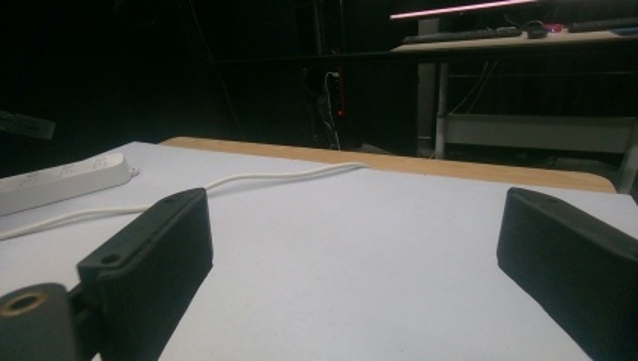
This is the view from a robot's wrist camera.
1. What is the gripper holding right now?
The gripper isn't holding anything.
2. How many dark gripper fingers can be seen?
Two
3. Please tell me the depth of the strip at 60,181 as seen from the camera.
0.44 m
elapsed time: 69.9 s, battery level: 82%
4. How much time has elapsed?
69.9 s
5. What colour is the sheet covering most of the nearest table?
White
